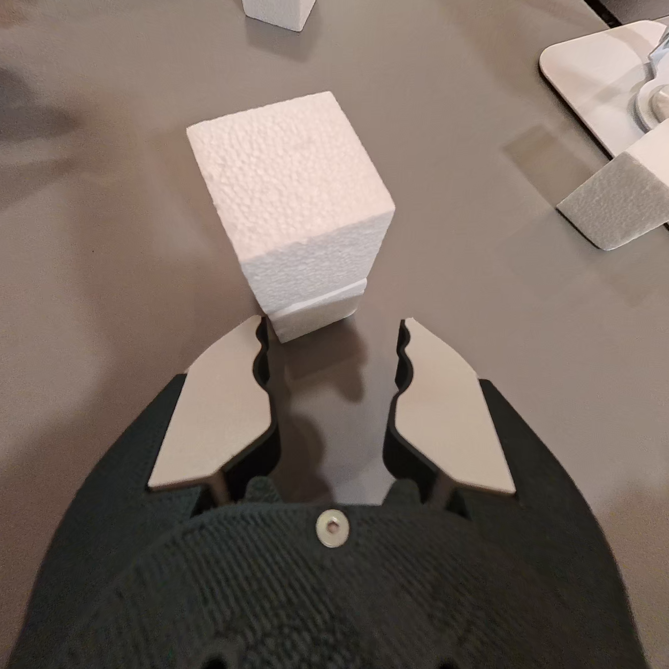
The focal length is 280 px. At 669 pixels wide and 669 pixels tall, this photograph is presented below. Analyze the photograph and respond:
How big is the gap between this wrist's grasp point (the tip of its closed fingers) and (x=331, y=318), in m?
0.01

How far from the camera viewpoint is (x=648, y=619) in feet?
0.47

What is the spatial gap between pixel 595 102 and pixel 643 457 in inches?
11.06

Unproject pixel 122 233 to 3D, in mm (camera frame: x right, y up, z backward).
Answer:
(-133, 64, -176)

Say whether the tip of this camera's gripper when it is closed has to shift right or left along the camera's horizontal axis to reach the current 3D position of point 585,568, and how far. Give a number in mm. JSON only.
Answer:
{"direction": "right", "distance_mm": 45}

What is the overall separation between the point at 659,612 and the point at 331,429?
193 millimetres

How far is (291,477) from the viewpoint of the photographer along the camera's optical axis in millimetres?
148

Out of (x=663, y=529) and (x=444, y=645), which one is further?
(x=663, y=529)

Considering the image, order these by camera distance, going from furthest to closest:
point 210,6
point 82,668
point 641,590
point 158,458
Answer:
point 210,6 → point 641,590 → point 158,458 → point 82,668

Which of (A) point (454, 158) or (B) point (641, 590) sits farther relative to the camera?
(A) point (454, 158)

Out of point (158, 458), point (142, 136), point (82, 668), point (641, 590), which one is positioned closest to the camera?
point (82, 668)

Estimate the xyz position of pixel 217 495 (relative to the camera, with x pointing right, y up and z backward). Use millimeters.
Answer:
(-26, -36, -63)

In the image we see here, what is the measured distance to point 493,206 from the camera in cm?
20.6

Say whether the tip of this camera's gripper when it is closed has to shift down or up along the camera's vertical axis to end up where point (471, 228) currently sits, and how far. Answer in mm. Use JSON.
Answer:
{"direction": "up", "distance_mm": 68}

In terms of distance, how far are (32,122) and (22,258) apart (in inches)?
4.12

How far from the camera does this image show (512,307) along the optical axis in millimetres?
186

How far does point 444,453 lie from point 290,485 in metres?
0.11

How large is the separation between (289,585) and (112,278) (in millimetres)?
192

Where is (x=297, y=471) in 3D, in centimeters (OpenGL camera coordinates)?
(-2.0, -7.3, -14.9)

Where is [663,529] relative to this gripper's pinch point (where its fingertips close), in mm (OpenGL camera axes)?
(183, -116, -11)

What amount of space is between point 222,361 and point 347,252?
5.6cm

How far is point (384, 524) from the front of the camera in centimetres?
5.1

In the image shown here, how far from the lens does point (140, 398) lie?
152mm

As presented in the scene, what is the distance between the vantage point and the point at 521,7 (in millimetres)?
271

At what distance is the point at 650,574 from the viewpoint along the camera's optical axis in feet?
0.49

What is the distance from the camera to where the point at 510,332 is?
18.1cm

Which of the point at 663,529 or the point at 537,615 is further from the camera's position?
the point at 663,529
